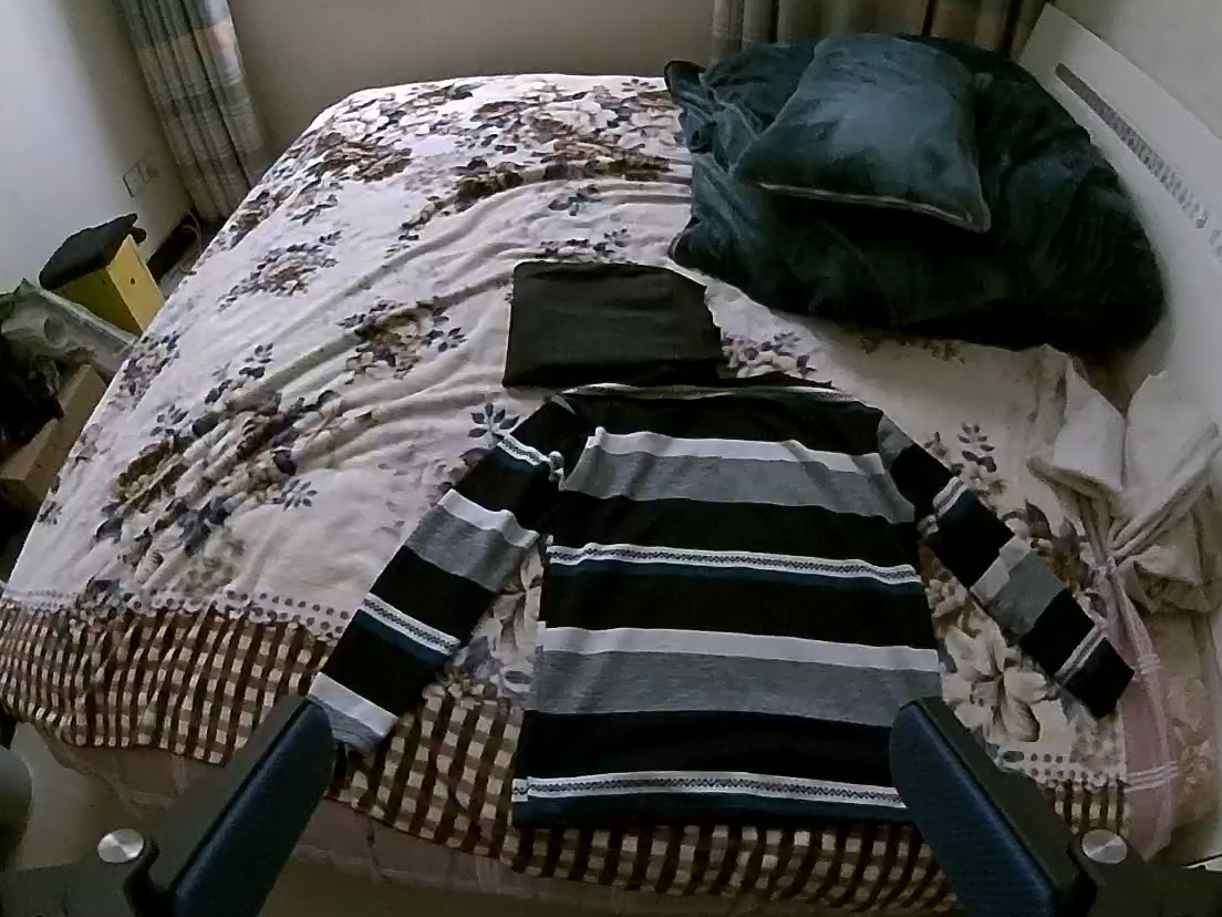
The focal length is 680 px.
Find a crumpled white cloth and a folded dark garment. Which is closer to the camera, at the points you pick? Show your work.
Crumpled white cloth: at (1145, 480), depth ≈ 71.1 cm
Folded dark garment: at (608, 327), depth ≈ 91.4 cm
Depths: 71.1 < 91.4
Closer: crumpled white cloth
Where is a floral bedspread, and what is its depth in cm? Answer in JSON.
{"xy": [338, 302], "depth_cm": 97.6}
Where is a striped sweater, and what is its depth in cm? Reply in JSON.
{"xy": [713, 590], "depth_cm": 72.4}
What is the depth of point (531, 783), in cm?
60.4
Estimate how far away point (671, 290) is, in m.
0.95
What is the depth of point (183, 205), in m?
1.78
